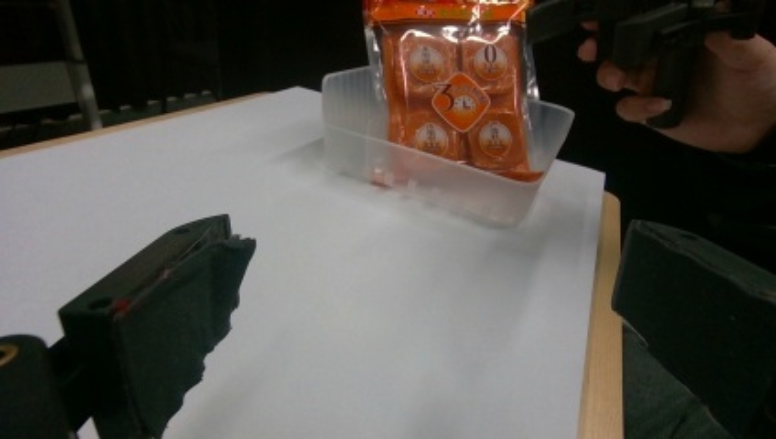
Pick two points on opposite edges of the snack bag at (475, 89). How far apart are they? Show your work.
Actual span ~ 14.6 cm
Edges: (383, 94), (533, 86)
Apparent span = sqrt((533 - 383)**2 + (94 - 86)**2) = 150 px
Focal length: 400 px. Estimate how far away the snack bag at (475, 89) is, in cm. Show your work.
Depth = focal length * actual span / apparent span = 400 * 14.6 / 150 = 38.9 cm
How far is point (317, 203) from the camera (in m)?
0.367
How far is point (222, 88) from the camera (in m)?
1.565
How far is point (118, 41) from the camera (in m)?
2.019
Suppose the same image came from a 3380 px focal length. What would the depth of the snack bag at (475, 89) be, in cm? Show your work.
Depth = focal length * actual span / apparent span = 3380 * 14.6 / 150 = 329.0 cm
